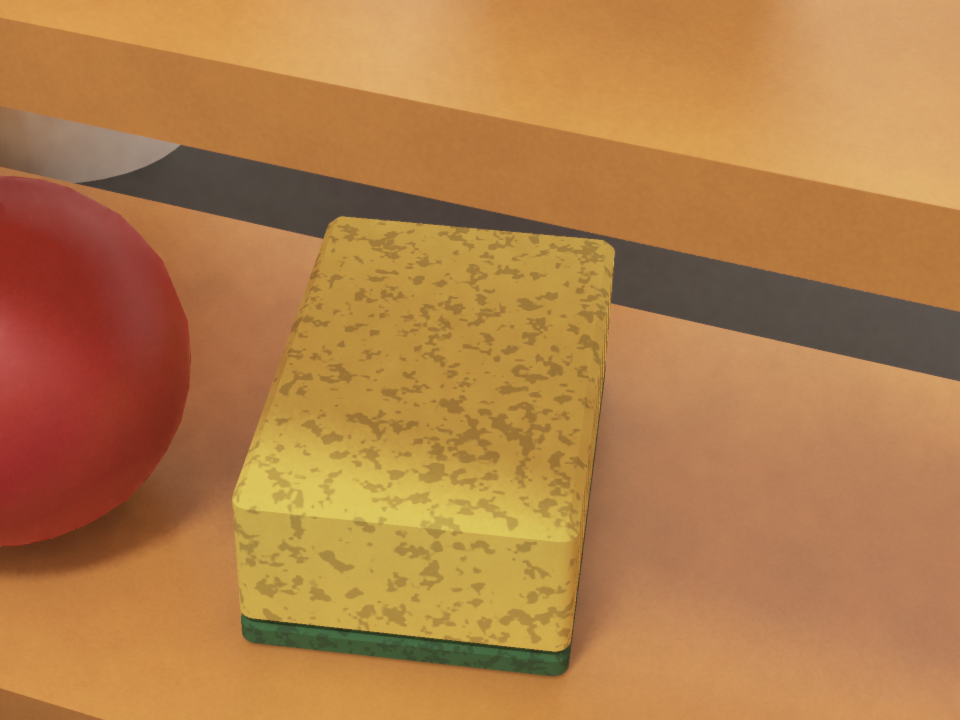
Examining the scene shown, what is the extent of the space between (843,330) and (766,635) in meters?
0.13

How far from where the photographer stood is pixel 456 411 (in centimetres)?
38.0

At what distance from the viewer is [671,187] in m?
0.25

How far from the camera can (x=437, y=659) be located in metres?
0.38

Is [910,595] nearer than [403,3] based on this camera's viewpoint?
No

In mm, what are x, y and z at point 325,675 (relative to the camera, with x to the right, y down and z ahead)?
(-31, 63, 375)

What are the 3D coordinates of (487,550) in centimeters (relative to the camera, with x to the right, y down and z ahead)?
(0.1, 3.6, 35.7)

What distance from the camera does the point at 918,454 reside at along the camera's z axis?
43.4 centimetres

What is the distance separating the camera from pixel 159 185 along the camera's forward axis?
547 mm

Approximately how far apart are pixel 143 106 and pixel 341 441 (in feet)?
0.37

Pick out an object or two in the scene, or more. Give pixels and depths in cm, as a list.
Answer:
- sponge [429,449]: 37.1 cm

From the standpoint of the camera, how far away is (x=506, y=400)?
1.258 ft

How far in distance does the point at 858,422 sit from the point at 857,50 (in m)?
0.18

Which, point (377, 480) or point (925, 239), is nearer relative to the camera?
point (925, 239)

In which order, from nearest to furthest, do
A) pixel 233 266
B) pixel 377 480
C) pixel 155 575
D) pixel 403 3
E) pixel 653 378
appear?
1. pixel 403 3
2. pixel 377 480
3. pixel 155 575
4. pixel 653 378
5. pixel 233 266

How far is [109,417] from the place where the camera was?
14.54 inches

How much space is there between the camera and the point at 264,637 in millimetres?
379

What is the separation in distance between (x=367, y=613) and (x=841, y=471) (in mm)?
121
